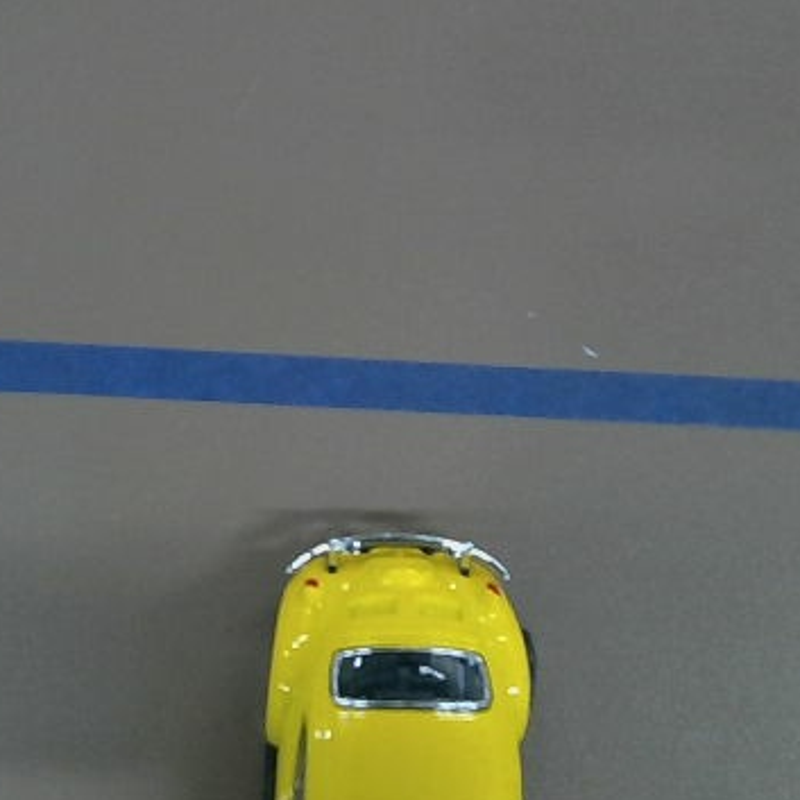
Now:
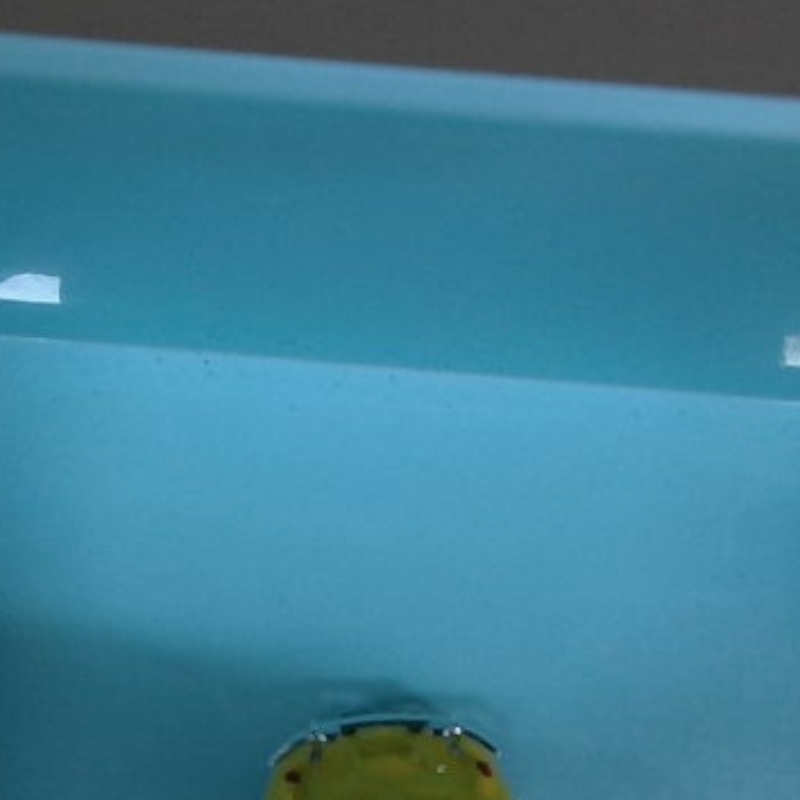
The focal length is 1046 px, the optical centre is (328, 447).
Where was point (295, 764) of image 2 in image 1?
moved
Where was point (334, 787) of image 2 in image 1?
moved
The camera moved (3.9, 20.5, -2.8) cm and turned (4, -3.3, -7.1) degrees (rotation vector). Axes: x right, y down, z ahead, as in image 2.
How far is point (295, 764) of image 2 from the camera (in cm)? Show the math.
In image 1: it moved, so can't triangulate
Depth ≈ 17.5 cm
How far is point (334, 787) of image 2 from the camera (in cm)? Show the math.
In image 1: it moved, so can't triangulate
Depth ≈ 16.4 cm
